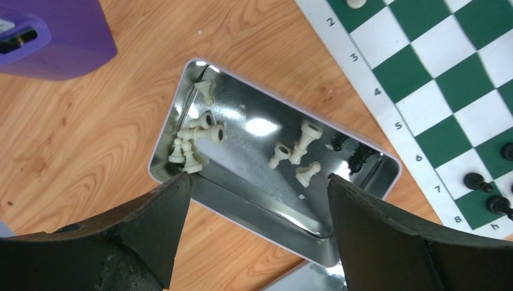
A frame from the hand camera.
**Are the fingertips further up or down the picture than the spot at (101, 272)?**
The fingertips are further up in the picture.

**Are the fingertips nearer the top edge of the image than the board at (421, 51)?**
No.

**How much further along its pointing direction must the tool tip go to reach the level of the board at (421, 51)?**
In the gripper's forward direction, the gap from the tips to the board at (421, 51) measures 12.4 cm.

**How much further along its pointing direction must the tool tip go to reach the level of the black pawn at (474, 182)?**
In the gripper's forward direction, the gap from the tips to the black pawn at (474, 182) measures 4.4 cm.

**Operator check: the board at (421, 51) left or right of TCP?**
The side of the gripper that the board at (421, 51) is on is the right.

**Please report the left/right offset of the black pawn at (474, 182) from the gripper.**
Measured sideways from the fingers, the position of the black pawn at (474, 182) is 19.5 cm right.

